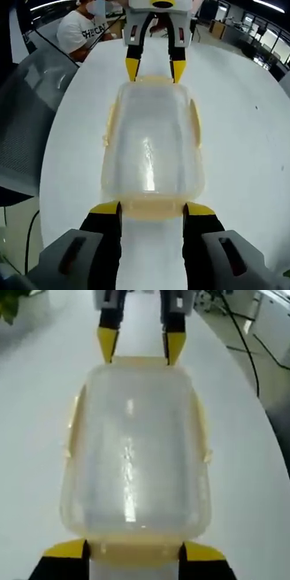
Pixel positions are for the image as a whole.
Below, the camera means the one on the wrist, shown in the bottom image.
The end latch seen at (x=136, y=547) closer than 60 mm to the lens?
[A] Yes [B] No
[B] No
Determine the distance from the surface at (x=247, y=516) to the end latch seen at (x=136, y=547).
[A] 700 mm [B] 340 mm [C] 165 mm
[C] 165 mm
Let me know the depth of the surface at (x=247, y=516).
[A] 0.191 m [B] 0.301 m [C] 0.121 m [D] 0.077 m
[A] 0.191 m
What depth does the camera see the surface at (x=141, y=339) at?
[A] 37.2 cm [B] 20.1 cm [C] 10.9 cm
[A] 37.2 cm
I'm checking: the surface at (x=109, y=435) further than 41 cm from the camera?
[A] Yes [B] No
[B] No
